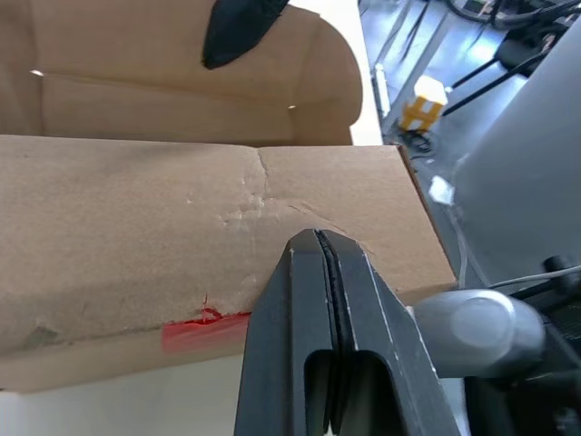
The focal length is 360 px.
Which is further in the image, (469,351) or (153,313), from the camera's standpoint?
(469,351)

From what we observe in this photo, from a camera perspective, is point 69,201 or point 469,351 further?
point 469,351

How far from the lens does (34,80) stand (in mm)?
191

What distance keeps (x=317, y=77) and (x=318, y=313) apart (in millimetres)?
199

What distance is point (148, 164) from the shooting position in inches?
4.42

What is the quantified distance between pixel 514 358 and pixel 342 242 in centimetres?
35.4

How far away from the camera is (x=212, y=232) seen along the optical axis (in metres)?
0.101

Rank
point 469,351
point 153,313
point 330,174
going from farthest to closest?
point 469,351 > point 330,174 > point 153,313

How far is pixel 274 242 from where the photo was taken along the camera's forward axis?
0.341 feet

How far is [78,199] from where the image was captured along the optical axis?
0.100 metres

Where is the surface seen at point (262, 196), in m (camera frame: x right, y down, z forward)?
(-0.009, -0.007, 0.114)

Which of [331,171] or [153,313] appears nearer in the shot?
[153,313]

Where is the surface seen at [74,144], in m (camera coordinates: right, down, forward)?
(-0.066, -0.023, 0.110)

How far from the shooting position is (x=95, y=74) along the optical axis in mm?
203

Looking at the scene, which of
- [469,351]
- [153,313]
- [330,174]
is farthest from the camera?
[469,351]

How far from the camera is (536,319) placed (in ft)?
1.167

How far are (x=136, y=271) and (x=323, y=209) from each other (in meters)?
0.059

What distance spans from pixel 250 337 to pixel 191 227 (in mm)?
48

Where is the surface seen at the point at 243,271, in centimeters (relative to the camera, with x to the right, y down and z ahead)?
(-1.2, 1.4, 9.7)

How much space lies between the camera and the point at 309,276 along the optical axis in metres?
0.070

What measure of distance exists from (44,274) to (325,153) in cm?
9.6

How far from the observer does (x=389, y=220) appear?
120 millimetres

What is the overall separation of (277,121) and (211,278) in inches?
7.13
